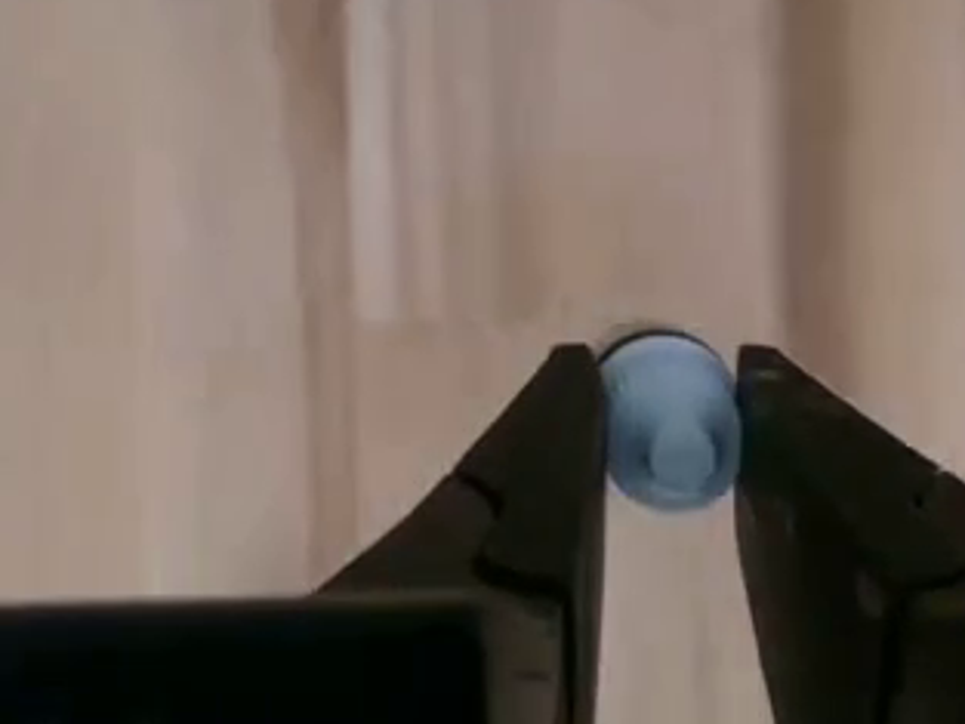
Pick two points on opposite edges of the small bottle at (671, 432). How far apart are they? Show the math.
Physical size ≈ 1.9 cm
Edges: (664, 332), (678, 510)
Size in the image = √((678 − 664)² + (510 − 332)²) = 179 px
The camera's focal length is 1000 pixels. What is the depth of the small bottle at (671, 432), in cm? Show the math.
Depth = focal length × physical size ÷ size in the image = 1000 × 1.9 ÷ 179 = 10.6 cm
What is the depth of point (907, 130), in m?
0.21
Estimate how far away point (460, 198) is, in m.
0.21
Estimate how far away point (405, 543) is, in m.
0.07
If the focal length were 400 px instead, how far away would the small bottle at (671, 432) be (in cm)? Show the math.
Depth = focal length × physical size ÷ size in the image = 400 × 1.9 ÷ 179 = 4.2 cm
